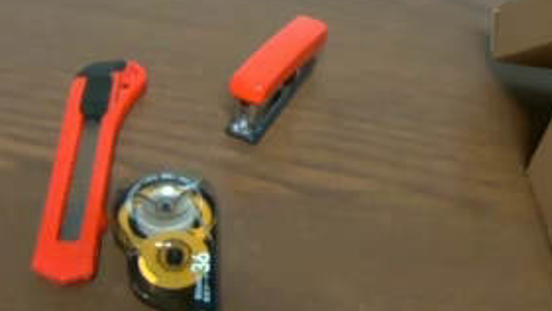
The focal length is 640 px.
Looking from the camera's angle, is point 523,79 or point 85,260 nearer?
point 85,260

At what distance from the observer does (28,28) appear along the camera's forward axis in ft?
1.33

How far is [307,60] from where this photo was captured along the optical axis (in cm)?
40.1

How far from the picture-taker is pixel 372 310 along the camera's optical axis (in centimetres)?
28.4

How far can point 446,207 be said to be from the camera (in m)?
0.34

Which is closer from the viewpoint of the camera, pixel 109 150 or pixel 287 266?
pixel 287 266

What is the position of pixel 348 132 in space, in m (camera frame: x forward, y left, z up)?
(0.372, -0.043, 0.013)

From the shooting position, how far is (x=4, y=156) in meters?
0.33

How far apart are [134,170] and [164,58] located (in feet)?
0.32

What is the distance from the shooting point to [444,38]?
0.47m

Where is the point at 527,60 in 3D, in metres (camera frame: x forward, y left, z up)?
(0.373, -0.154, 0.058)

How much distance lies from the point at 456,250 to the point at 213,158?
0.442 ft

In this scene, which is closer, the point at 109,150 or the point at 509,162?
the point at 109,150

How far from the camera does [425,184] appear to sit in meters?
0.35

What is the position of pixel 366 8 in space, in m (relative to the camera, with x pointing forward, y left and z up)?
(0.483, -0.070, 0.112)

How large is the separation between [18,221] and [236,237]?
95 millimetres

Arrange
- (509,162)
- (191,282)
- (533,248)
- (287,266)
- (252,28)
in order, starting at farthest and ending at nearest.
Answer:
1. (252,28)
2. (509,162)
3. (533,248)
4. (287,266)
5. (191,282)

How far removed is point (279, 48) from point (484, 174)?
0.14m

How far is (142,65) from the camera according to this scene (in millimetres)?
394

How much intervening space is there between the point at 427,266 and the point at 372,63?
0.17 meters

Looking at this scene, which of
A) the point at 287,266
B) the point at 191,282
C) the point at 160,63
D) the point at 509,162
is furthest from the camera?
the point at 160,63

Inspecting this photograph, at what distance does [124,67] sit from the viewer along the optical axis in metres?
0.38

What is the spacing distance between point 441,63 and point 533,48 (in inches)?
3.76
